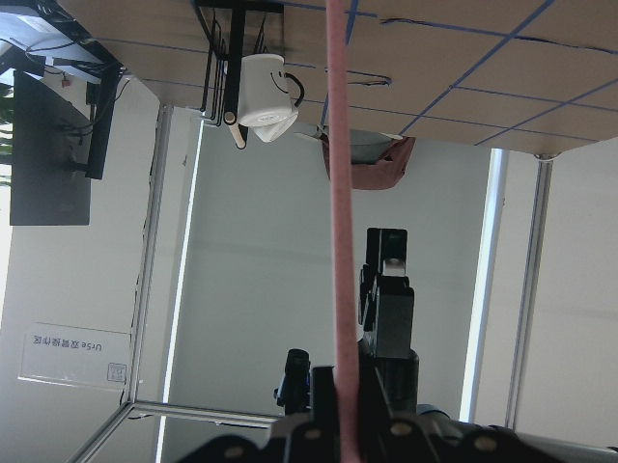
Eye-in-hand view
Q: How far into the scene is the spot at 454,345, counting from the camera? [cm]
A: around 255.6 centimeters
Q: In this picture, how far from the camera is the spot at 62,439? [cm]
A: around 243.9 centimeters
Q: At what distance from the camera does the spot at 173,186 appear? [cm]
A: around 250.7 centimeters
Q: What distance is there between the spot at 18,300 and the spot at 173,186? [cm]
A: around 103.8 centimeters
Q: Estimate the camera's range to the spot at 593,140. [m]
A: around 1.150 meters
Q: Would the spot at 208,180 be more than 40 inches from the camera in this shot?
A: yes
